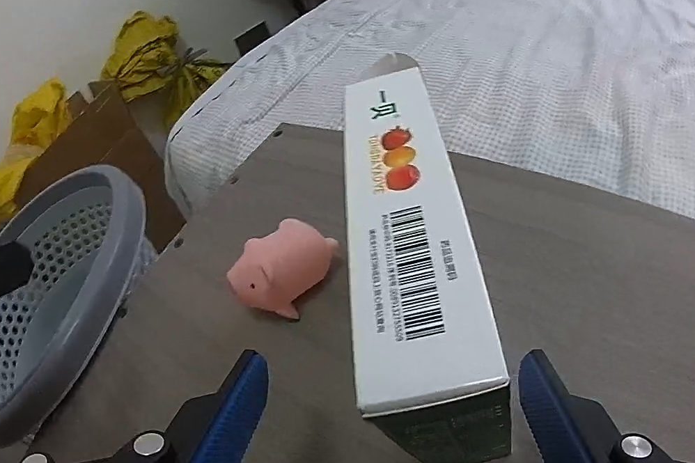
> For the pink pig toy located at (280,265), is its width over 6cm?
No
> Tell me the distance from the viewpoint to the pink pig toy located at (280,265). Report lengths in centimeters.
17.7cm
